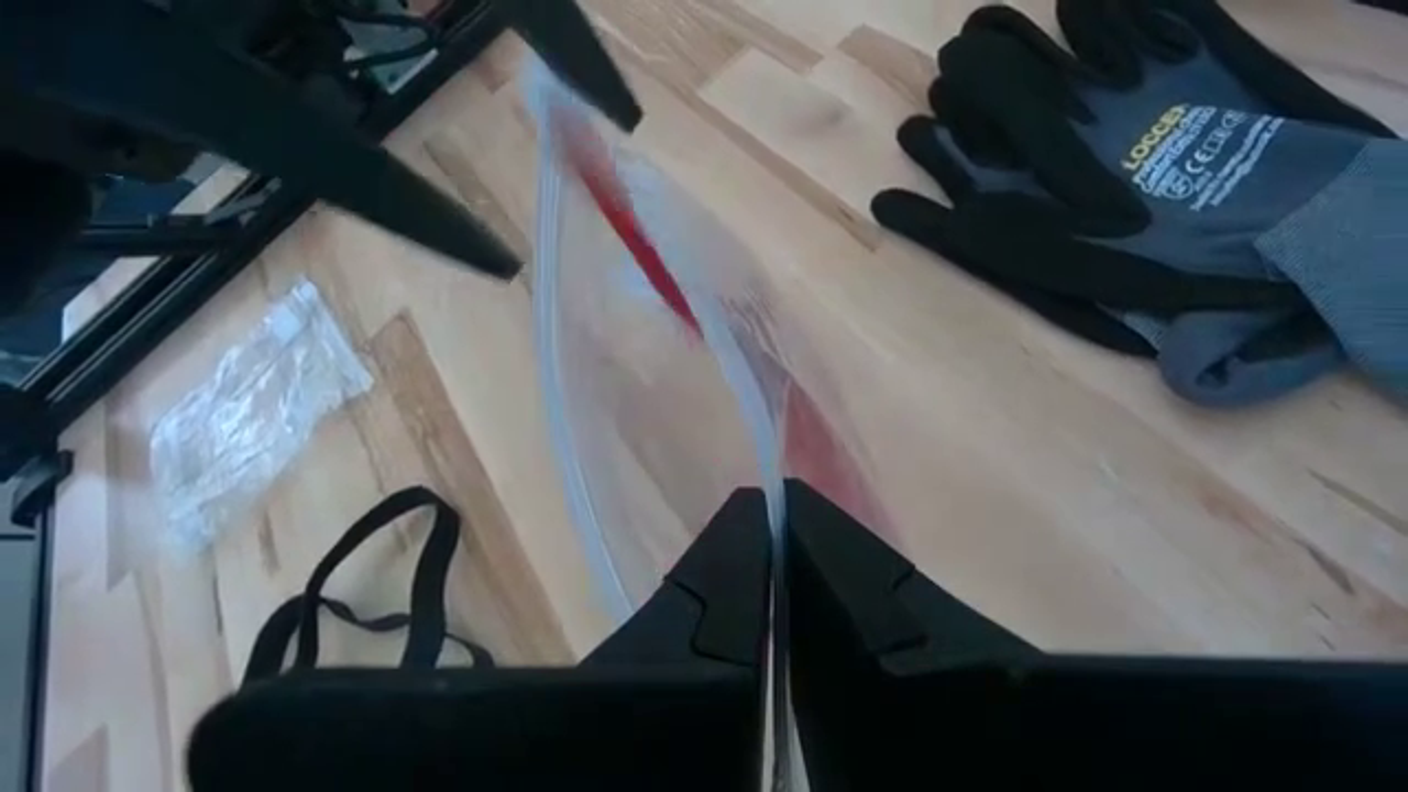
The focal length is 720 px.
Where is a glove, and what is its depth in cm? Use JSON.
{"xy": [1131, 163], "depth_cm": 27.3}
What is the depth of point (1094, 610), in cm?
22.5
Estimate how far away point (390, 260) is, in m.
0.49
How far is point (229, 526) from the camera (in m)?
0.43
